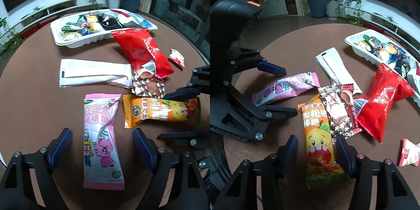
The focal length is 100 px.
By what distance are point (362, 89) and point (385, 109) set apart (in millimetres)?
64

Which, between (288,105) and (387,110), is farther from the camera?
(288,105)

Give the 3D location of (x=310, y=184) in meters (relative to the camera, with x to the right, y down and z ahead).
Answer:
(-0.005, 0.097, 0.091)

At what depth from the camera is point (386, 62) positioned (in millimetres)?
166

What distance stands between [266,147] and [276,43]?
1.028ft

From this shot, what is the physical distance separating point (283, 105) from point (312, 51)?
0.16 metres

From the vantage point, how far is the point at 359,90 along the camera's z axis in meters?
0.15

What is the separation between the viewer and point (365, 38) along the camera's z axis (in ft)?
0.64

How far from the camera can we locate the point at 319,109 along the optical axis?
127 mm

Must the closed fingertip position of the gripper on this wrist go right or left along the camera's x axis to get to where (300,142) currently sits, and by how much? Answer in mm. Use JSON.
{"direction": "left", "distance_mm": 22}

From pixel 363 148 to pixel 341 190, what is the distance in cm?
6.9

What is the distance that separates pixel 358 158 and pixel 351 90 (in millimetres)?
93

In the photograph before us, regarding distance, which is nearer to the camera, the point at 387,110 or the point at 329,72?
the point at 387,110

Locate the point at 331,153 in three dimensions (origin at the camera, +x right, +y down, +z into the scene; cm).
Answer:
(2.0, 5.7, 10.5)

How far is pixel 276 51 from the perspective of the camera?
0.800ft

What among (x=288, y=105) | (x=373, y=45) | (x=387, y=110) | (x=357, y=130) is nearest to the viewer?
(x=387, y=110)

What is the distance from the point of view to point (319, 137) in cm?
11.2

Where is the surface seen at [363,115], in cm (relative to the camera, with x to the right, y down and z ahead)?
(6.1, 1.2, 11.3)

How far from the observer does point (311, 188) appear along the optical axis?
0.10 m

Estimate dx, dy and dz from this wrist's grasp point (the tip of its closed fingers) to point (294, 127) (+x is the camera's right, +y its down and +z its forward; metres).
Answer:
(-0.032, -0.014, 0.013)

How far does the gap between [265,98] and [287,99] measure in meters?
0.04

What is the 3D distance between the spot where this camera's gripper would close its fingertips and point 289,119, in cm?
5.1

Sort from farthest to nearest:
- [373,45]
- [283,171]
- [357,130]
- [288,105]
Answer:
[373,45] > [288,105] > [357,130] > [283,171]

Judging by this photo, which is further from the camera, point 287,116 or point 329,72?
point 329,72

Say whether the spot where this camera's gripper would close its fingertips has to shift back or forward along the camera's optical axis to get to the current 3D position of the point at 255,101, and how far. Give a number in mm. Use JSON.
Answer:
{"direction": "forward", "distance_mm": 34}

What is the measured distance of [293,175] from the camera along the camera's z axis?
0.356 feet

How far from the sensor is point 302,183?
10.2 cm
